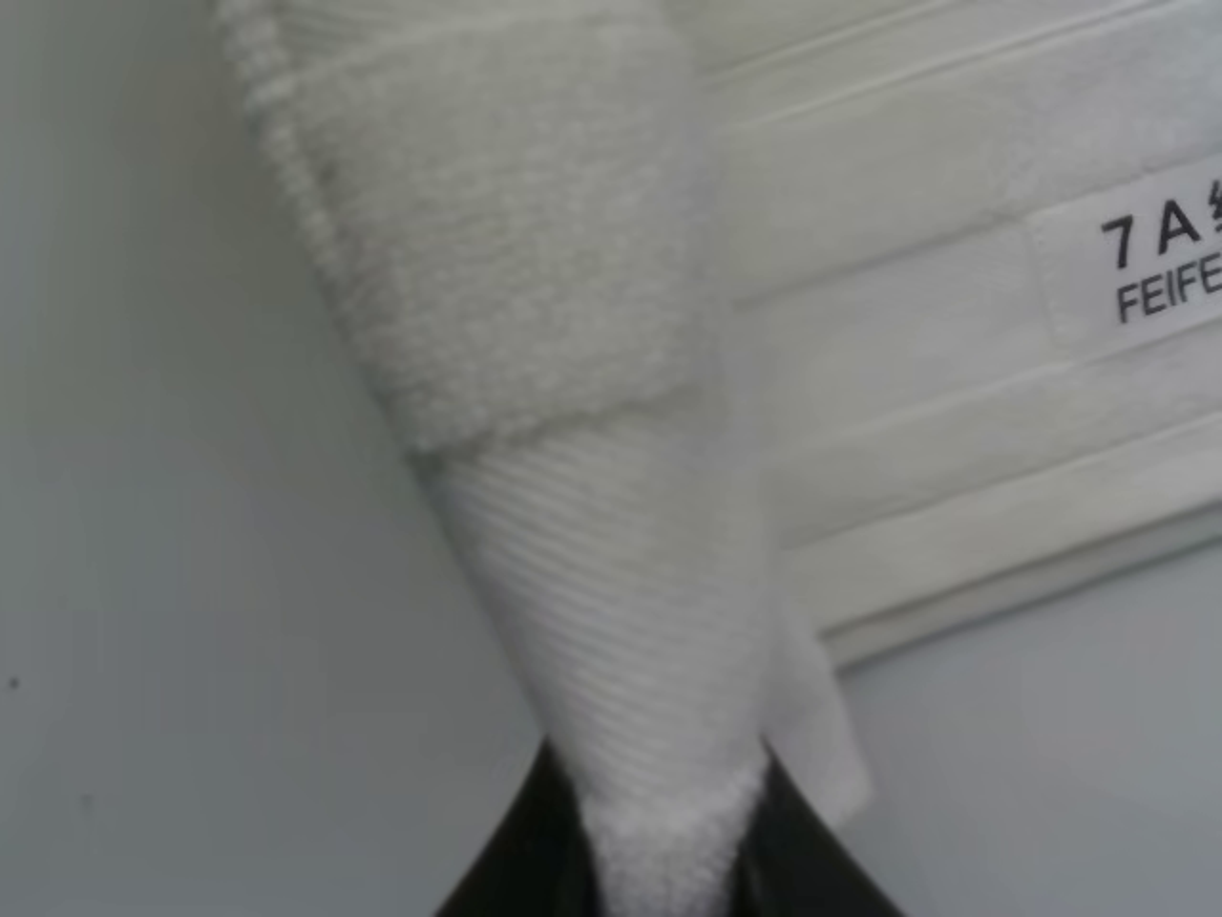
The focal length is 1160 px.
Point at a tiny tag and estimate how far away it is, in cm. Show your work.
Pixel: (1131, 256)
Opposite edges: (1122, 188), (1164, 337)
Size in the image = √((1164 − 1122)² + (337 − 188)²) = 155 px
True size ≈ 2.9 cm
Distance from the camera = focal length × true size / size in the image = 1160 × 2.9 / 155 = 21.7 cm
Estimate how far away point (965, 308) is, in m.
0.216
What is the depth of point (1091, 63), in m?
0.206
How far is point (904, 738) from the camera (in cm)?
23.9
